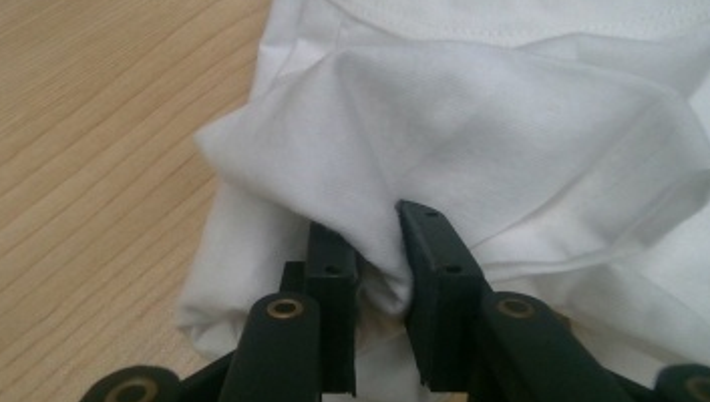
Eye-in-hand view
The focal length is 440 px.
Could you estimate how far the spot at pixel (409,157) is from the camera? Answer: 11.7 cm
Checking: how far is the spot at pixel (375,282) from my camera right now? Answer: 9.5 cm
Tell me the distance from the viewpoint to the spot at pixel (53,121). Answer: 14.4 cm
